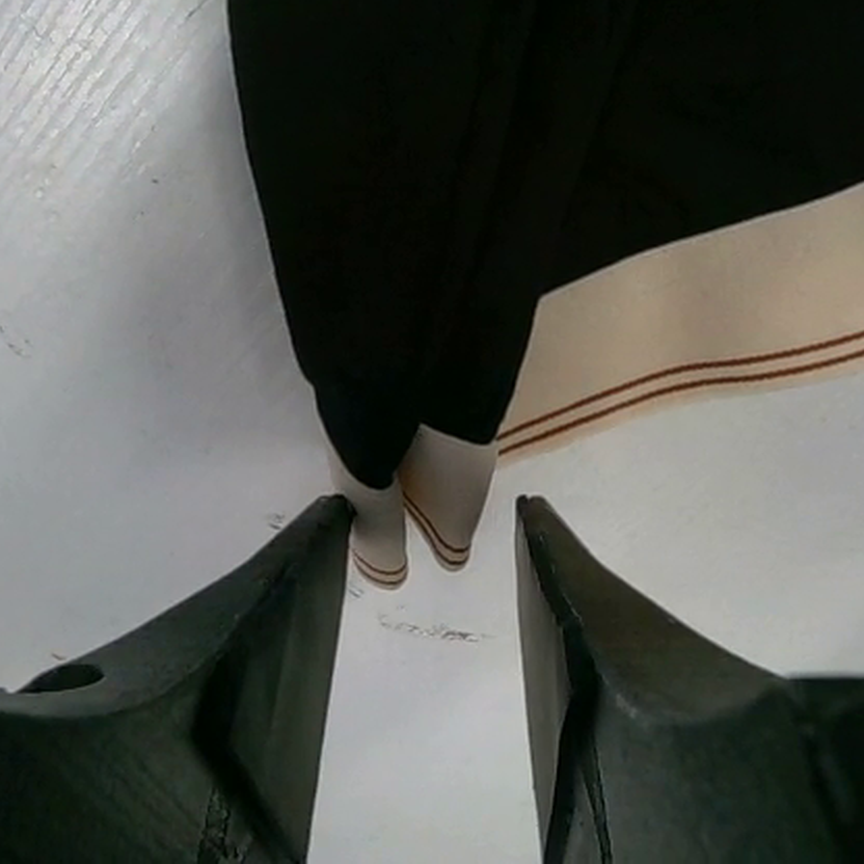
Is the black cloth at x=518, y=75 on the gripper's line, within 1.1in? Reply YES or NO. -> NO
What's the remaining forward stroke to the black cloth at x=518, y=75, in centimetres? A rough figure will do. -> 3
